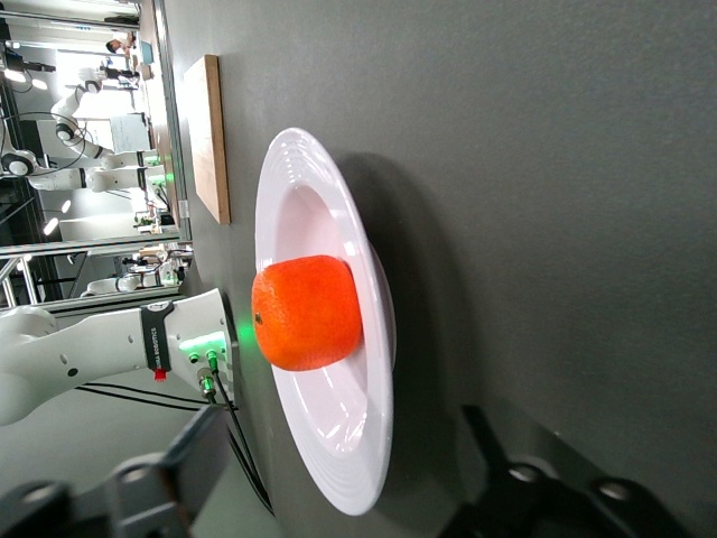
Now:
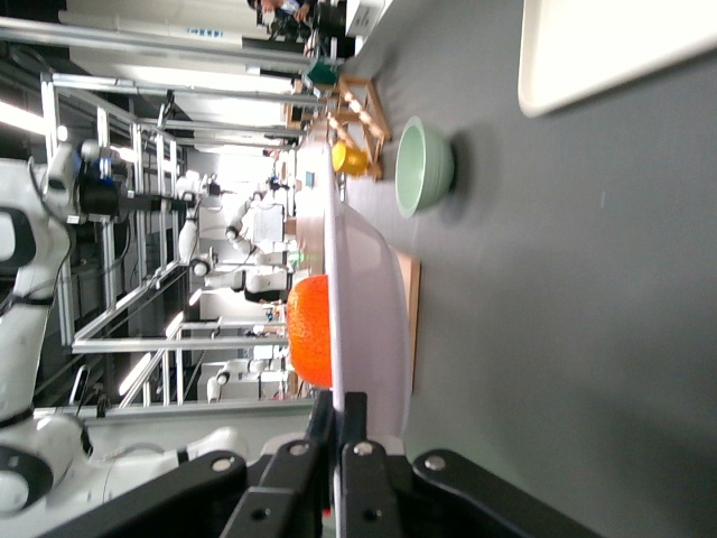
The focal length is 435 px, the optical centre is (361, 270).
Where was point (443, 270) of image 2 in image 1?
[229, 46]
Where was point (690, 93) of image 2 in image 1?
out of view
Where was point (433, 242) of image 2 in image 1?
[219, 18]
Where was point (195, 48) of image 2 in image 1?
out of view
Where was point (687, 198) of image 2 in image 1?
out of view
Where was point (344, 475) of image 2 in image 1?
on the gripper
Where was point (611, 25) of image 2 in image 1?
out of view
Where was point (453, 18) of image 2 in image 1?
out of view
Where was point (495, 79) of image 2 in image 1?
out of view
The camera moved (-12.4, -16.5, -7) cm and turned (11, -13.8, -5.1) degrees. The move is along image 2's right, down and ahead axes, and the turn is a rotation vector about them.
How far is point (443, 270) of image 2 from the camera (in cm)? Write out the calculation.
Same point in image 1: (229, 46)
Lens distortion: small
Without the rotation = (229, 46) rotated by (-11, 13.8, 5.1) degrees = (358, 144)
Disparity in y = 144 - 270 = -126 px
Pixels from centre = 144 - 270 = -126 px
Depth = (focal length × move down - pixels from centre × move ahead) / disparity = (435 × (-16.5) - (-126) × (-7)) / (-126) = (-7177.5 - 882) / (-126) = -8059.5 / (-126) = 64.0 cm
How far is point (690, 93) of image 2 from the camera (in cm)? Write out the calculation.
Same point in image 1: out of view, so can't triangulate
Estimated depth ≈ 25.7 cm
